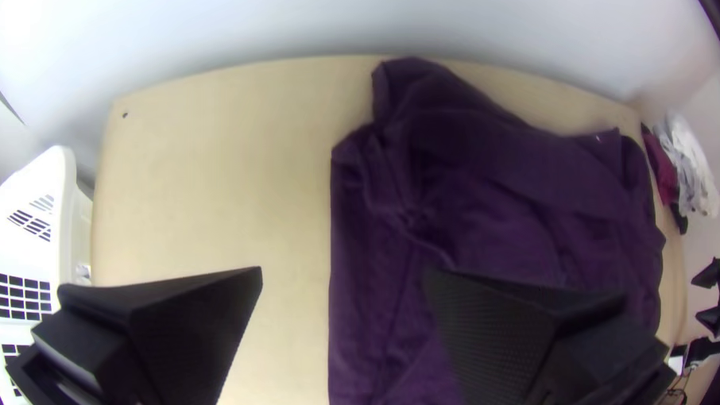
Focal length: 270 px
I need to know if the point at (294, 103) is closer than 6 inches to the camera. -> no
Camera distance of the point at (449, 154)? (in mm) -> roughly 220 millimeters
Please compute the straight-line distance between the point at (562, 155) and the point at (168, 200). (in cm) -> roughly 37.7 centimeters
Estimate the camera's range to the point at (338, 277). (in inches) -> roughly 6.9 inches
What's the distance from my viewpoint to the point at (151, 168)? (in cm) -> roughly 17.5 centimeters
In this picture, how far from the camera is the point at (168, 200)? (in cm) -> roughly 17.0 centimeters
